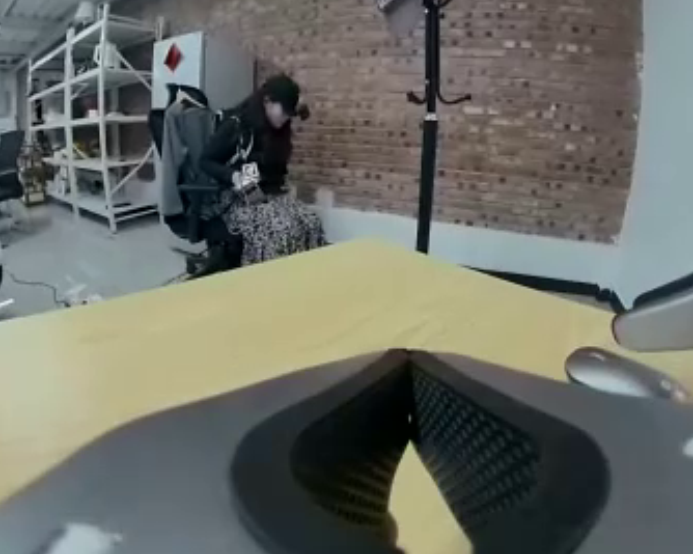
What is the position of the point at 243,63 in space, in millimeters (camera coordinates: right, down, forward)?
(-800, -1473, 1897)

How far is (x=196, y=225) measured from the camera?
1.554m

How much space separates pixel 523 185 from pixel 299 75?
1715mm

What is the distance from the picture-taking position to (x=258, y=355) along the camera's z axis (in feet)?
0.993

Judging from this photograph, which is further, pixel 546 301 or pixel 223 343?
pixel 546 301

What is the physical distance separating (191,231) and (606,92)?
2403 mm

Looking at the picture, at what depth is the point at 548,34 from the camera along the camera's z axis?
1166 millimetres

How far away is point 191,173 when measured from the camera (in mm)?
1554

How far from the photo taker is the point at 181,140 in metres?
1.461

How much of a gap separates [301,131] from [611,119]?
6.716 feet

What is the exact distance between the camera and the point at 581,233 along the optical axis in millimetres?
1579

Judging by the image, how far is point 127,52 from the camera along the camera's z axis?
2.614 metres

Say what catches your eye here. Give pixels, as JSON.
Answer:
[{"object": "mouse", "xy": [625, 374]}]

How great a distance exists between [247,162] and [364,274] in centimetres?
126.0

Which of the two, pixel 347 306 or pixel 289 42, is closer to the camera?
pixel 347 306

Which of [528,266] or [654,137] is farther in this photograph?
[528,266]

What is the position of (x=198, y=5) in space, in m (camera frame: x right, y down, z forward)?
(-1.447, -2.273, 2.047)

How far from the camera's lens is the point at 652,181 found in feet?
3.555
